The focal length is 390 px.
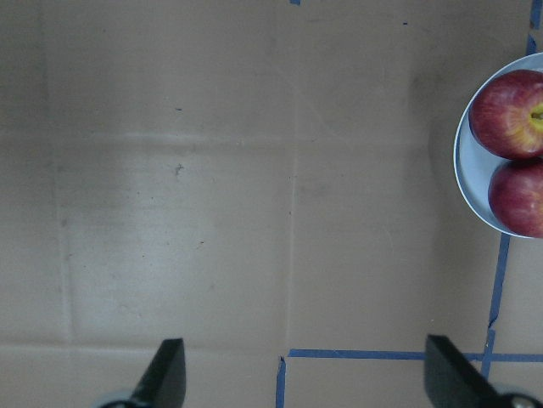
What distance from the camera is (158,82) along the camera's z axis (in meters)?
0.388

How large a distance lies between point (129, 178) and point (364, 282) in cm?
27.3

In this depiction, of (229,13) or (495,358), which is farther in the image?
(495,358)

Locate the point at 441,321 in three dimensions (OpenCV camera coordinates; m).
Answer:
(0.188, 0.129, 0.438)

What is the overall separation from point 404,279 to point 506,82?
21.4 centimetres

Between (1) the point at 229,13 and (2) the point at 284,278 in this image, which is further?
(2) the point at 284,278

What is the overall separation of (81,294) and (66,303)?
0.021 m

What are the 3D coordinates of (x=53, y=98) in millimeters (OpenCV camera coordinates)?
(-218, -107, 391)

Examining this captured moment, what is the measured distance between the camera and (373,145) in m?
0.400

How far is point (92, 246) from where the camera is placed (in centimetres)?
42.0

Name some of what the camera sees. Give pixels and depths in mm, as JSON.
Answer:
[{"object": "pale plate", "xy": [469, 183], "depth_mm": 398}]

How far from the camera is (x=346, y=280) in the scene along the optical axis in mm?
428

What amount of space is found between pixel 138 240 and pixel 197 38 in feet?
0.703

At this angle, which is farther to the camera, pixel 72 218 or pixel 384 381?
pixel 384 381

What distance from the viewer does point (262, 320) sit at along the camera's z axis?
438 millimetres

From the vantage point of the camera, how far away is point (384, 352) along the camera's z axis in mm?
445

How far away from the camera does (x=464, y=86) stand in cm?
38.8

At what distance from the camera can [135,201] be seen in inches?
16.20
